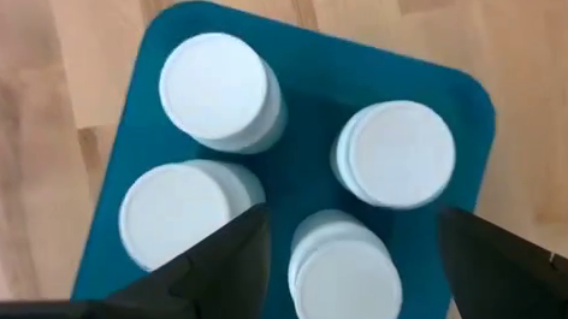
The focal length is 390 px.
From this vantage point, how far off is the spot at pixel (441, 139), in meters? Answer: 0.130
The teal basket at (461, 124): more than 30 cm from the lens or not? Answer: Nope
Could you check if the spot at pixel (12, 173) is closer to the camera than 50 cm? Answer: Yep
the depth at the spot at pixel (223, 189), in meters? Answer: 0.129
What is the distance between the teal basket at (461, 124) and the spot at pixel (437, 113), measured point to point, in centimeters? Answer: 1.0
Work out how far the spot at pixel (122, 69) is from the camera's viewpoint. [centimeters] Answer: 21.4
